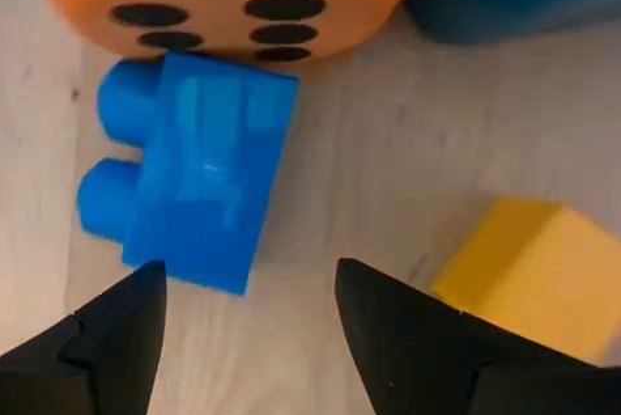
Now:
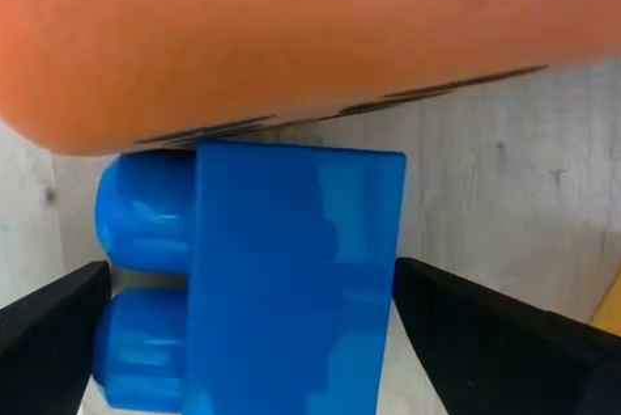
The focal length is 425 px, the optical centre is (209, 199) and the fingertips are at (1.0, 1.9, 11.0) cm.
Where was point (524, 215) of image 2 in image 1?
[413, 164]
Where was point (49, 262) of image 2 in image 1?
[65, 139]
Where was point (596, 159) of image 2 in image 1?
[473, 132]
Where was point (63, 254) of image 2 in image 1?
[76, 135]
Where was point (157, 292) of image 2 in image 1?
[129, 161]
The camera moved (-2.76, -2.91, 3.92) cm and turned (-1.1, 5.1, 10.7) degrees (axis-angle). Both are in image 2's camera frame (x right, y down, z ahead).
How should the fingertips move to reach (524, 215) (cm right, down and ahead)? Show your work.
Same point in image 1: (413, 164)
Lens distortion: small
Corrected for the turn = (413, 164) rotated by (1.1, -5.1, -10.7) degrees = (359, 125)
Shift in x = 359 - 524 = -165 px
Pixels from centre = 359 - 209 = 150 px
Depth = (focal length · move right - pixels from centre · move ahead) / shift = (425 · (-2.76) - 150 · 3.92) / (-165) = (-1173 - 588) / (-165) = -1761 / (-165) = 10.7 cm
Right of the camera = (x - centre x) · depth / focal length = (524 - 209) · 10.7 / 425 = 7.9 cm
Down from the camera = (y - centre y) · depth / focal length = (215 - 199) · 10.7 / 425 = 0.4 cm
Offset = (right, down, depth) - fingertips = (7.9, 0.4, 10.7) - (1.0, 1.9, 11.0) = (6.9, -1.5, -0.3) cm
Would the fingertips close on that exact spot? no
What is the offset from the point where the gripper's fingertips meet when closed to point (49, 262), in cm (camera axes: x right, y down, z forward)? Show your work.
Same point in image 1: (65, 139)
Lens distortion: small
Corrected for the turn = (65, 139) rotated by (1.1, -5.1, -10.7) degrees = (11, 161)
Shift in y = 161 - 262 = -101 px
Pixels from centre = 161 - 199 = -38 px
Depth = (focal length · move down - pixels from centre · move ahead) / shift = (425 · (-2.91) - (-38) · 3.92) / (-101) = (-1236.75 - (-148.96)) / (-101) = -1087.79 / (-101) = 10.8 cm
Right of the camera = (x - centre x) · depth / focal length = (49 - 209) · 10.8 / 425 = -4.1 cm
Down from the camera = (y - centre y) · depth / focal length = (262 - 199) · 10.8 / 425 = 1.6 cm
Offset = (right, down, depth) - fingertips = (-4.1, 1.6, 10.8) - (1.0, 1.9, 11.0) = (-5.1, -0.3, -0.2) cm
Would the fingertips close on that exact spot? no
